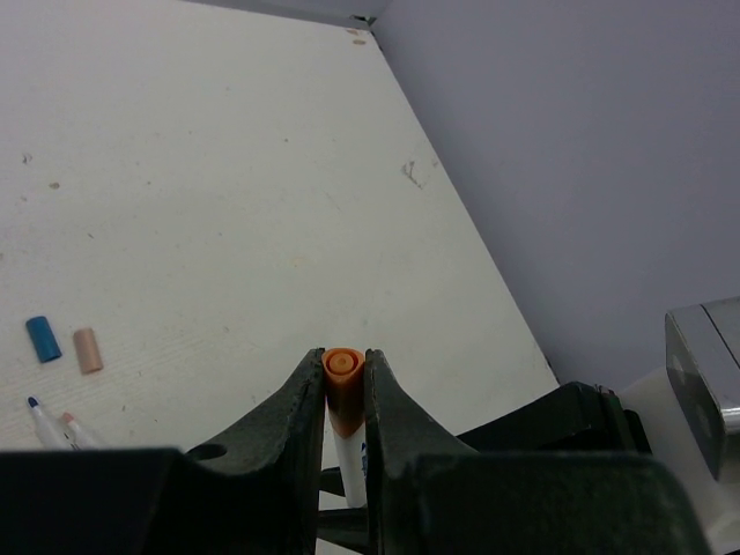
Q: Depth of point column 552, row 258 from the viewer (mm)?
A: Maybe 707 millimeters.
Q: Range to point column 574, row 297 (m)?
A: Roughly 0.702 meters.
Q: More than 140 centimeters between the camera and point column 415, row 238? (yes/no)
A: No
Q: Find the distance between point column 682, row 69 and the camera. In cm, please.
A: It's 54.3 centimeters away.
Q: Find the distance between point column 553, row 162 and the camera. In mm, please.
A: Roughly 668 millimeters from the viewpoint.
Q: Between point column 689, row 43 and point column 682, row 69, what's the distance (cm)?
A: Best guess: 2.9 centimeters.
